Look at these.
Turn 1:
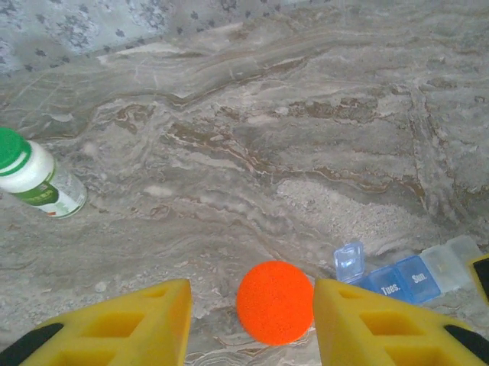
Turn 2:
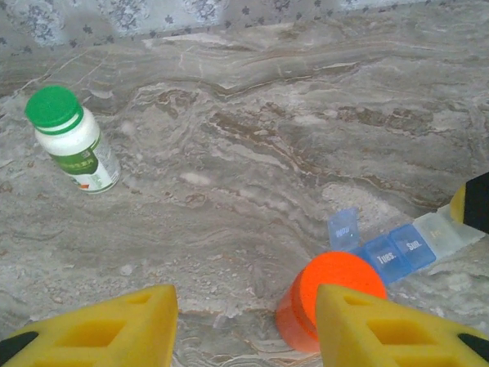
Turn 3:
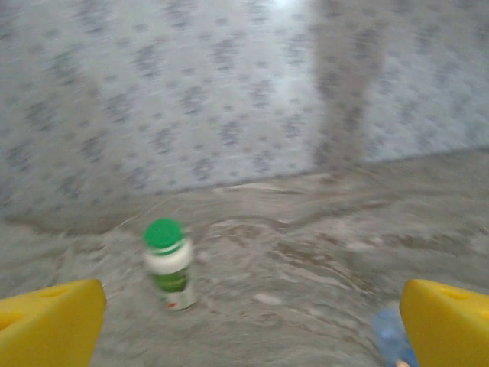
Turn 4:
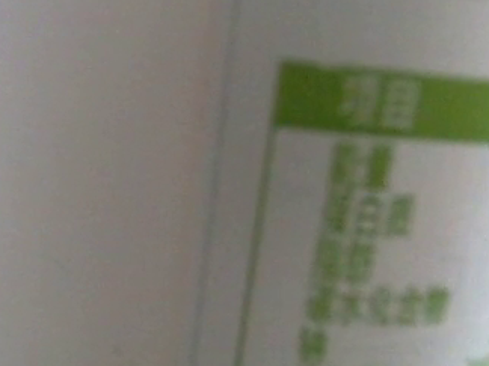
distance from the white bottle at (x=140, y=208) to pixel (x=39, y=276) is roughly 1.0 cm
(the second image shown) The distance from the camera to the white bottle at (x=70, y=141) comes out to 26.3 cm.
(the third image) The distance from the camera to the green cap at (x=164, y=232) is 30.6 cm.
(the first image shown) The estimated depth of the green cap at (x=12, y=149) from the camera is 24.6 cm.
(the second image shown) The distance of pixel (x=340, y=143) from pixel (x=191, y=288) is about 23.1 cm.
